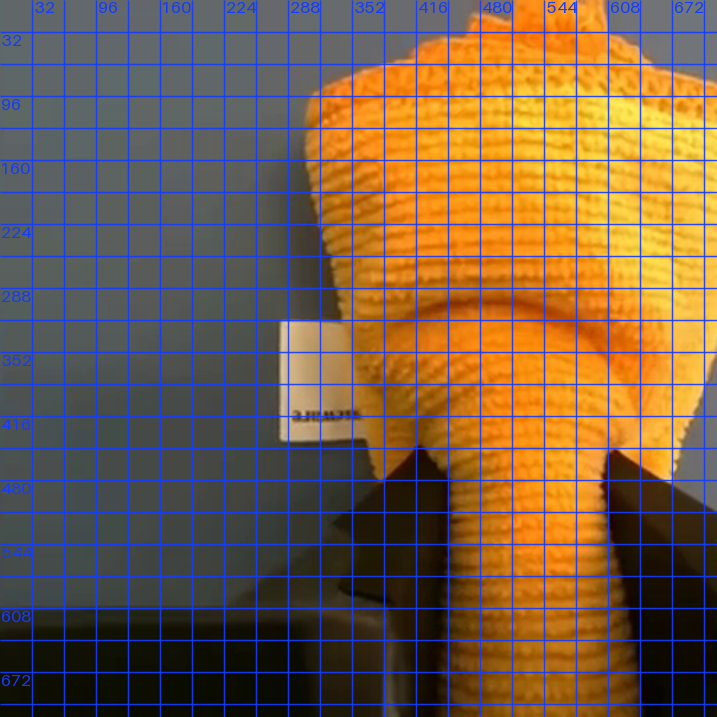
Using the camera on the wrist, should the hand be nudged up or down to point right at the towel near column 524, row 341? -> up
